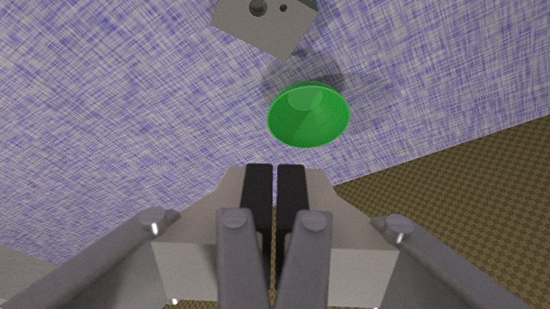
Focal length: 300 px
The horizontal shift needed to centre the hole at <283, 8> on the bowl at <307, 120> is 13.3 cm.
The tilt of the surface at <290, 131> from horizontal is 62 deg.
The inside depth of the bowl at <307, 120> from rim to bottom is 4.7 cm.
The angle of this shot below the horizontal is 42 deg.
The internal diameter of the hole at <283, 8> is 0.8 cm.
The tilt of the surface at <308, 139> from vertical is 21 deg.
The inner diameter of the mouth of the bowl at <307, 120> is 10.1 cm.
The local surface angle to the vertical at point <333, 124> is 26 deg.
